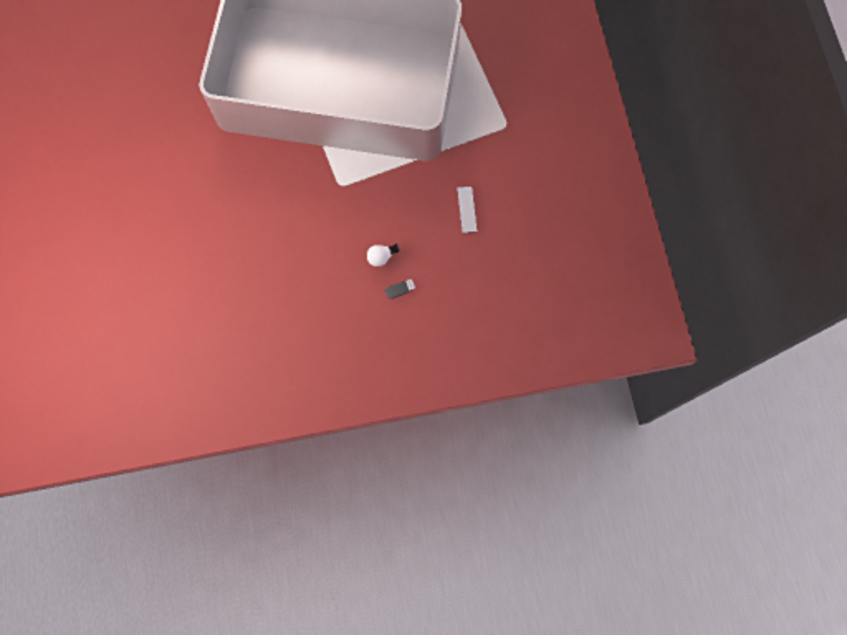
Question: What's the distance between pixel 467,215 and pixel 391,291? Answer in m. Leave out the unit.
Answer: 0.16

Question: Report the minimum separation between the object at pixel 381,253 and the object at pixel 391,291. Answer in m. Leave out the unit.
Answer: 0.03

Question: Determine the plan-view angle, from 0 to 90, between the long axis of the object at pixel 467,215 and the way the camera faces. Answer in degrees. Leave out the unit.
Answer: 5

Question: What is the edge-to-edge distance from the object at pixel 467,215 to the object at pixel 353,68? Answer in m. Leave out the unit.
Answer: 0.06

